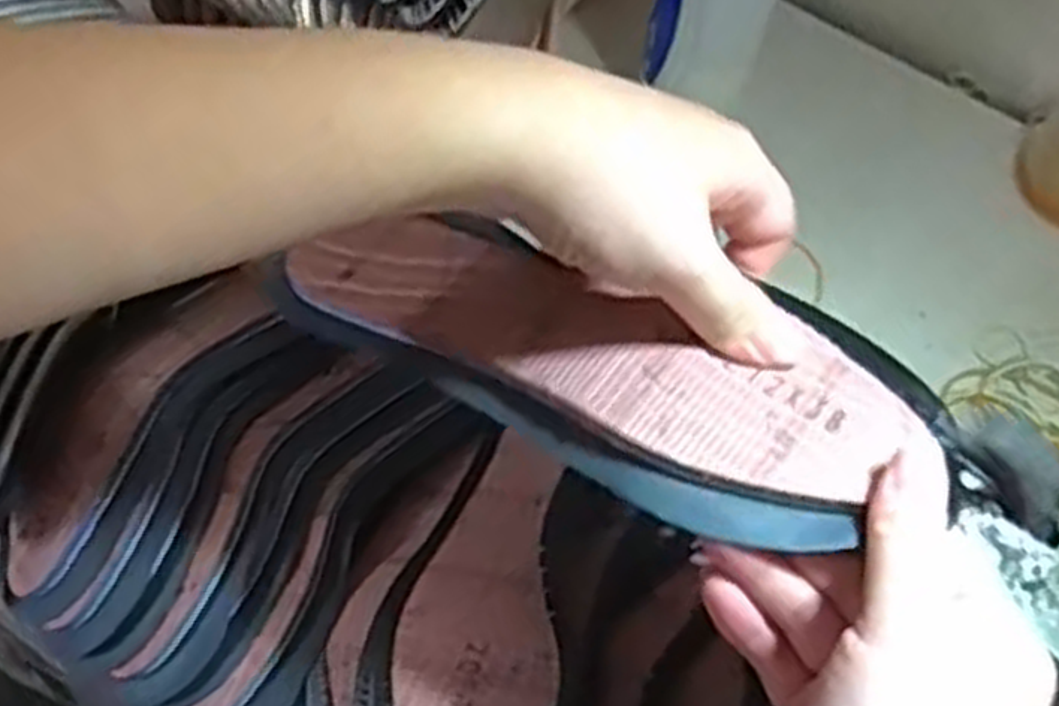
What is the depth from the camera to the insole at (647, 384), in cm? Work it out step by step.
Edges: (285, 254), (863, 543)
Physical span parallel to the image plane ≈ 21.4 cm
Apparent span = sqrt((863 - 285)^2 + (543 - 254)^2) = 646 px
Focal length ≈ 1160 px
Depth = focal length * physical span / apparent span = 1160 * 21.4 / 646 = 38.4 cm
